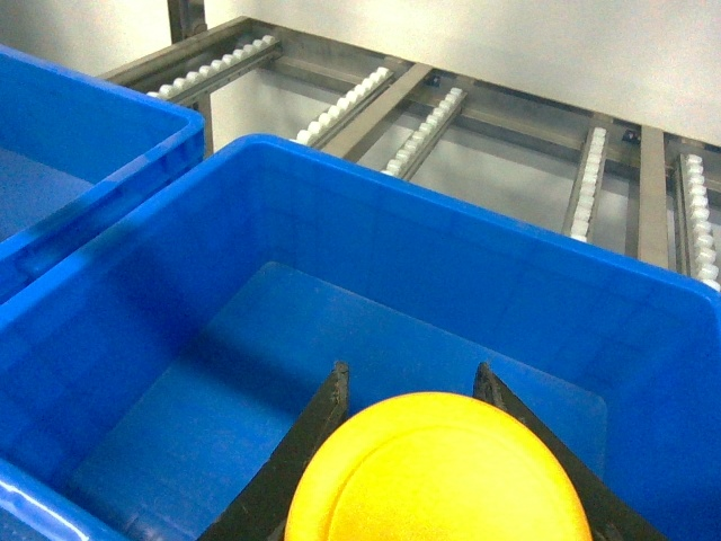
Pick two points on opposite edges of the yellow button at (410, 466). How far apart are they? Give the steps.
Physical size ≈ 3.7 cm
Opposite edges: (306, 466), (563, 466)
Apparent size = 563 − 306 = 257 px
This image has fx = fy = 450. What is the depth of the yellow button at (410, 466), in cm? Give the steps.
Distance = focal length × physical size ÷ apparent size = 450 × 3.7 ÷ 257 = 6.5 cm
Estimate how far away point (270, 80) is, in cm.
113.2
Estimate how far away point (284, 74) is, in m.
1.050
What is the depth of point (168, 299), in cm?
38.7
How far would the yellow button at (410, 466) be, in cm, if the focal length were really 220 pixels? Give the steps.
Distance = focal length × physical size ÷ apparent size = 220 × 3.7 ÷ 257 = 3.2 cm
